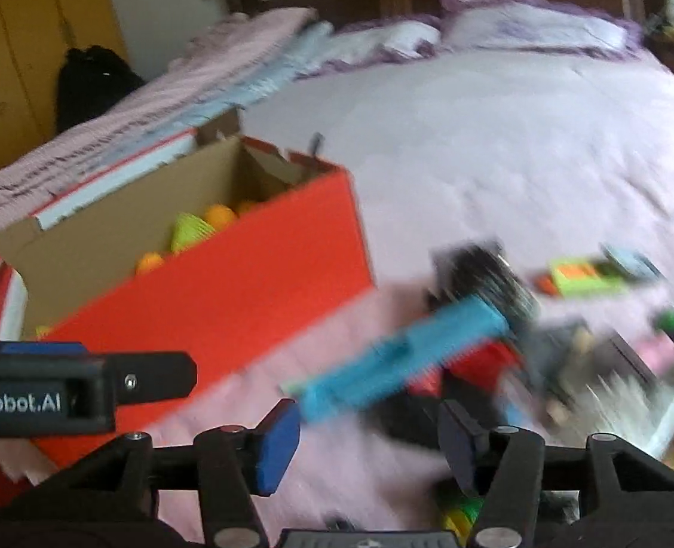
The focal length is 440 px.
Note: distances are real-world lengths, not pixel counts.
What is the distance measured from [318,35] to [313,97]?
0.682 meters

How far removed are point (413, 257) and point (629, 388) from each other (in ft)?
0.951

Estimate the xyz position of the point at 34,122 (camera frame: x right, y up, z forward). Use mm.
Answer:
(-1679, 860, 1941)

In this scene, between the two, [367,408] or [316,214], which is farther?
[316,214]

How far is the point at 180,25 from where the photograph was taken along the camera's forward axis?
87.08 inches

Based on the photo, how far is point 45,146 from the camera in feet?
2.867

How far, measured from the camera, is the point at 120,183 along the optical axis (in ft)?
2.243

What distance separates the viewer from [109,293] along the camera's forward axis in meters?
0.287

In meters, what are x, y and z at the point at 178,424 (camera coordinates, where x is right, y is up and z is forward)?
(-0.132, -0.121, 0.336)

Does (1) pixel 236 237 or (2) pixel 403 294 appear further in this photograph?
(2) pixel 403 294

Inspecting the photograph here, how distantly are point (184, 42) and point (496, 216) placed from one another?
2.466 m

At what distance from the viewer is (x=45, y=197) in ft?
2.714

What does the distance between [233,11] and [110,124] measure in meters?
1.465

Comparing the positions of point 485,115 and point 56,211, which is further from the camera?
point 485,115

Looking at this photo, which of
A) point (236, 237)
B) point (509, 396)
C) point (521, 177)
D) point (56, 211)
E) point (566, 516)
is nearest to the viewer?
point (566, 516)

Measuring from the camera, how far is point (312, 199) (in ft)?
1.132

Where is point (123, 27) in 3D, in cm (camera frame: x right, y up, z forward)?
(-140.9, 161.3, 233.8)

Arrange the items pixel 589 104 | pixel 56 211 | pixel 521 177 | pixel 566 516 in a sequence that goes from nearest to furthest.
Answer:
pixel 566 516
pixel 521 177
pixel 56 211
pixel 589 104

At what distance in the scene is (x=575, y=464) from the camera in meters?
0.077

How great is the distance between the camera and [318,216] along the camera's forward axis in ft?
1.162

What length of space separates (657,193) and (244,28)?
1.698 meters

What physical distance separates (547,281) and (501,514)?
341mm

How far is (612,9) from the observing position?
128.5cm
